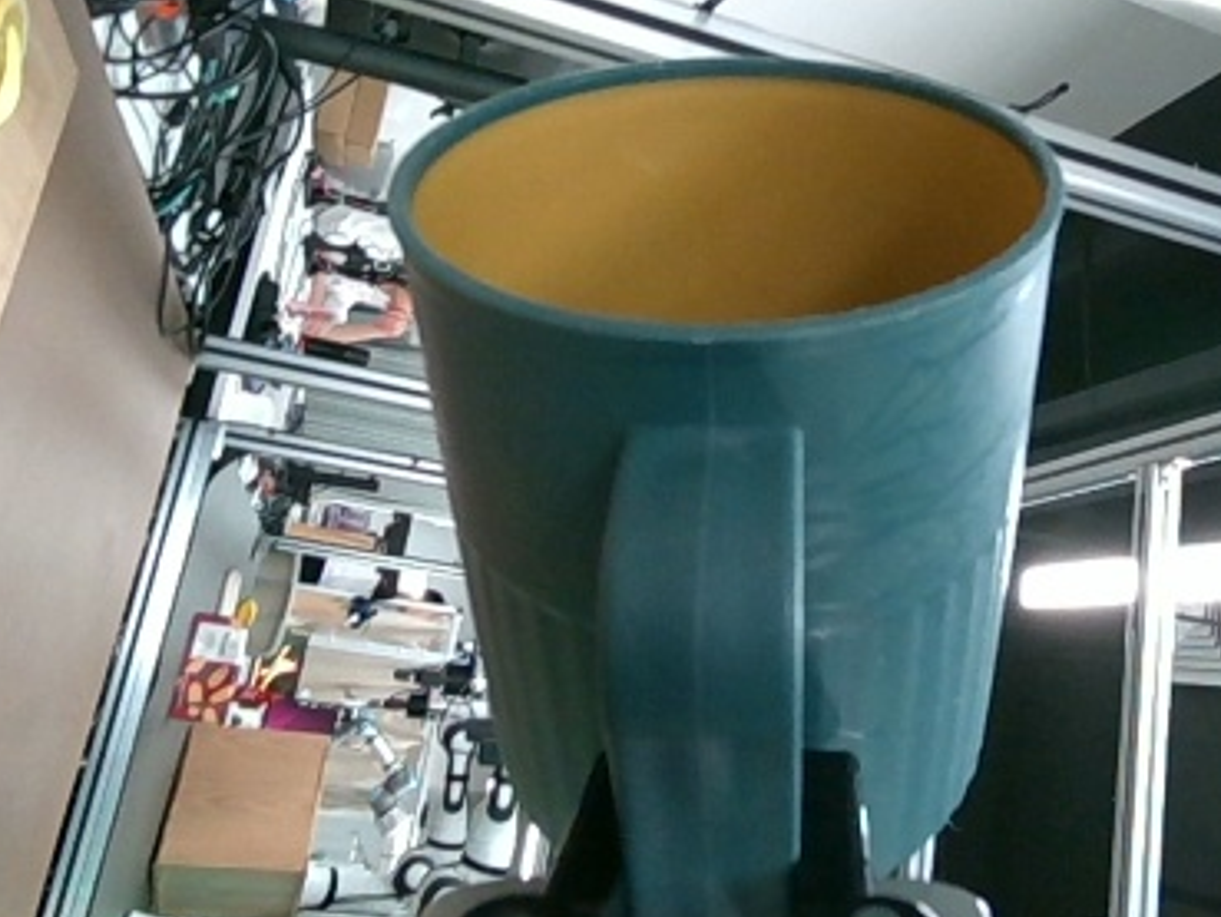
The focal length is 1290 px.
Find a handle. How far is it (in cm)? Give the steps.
Position in the image: (703, 547)
Edges: (607, 738), (799, 738)
Size in the image = 799 - 607 = 192 px
Real size ~ 1.7 cm
Distance from the camera = focal length * real size / size in the image = 1290 * 1.7 / 192 = 11.4 cm
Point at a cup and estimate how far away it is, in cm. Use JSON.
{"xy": [732, 292], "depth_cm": 18.6}
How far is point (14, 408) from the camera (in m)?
0.95
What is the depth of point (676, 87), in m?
0.17
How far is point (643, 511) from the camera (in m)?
0.11
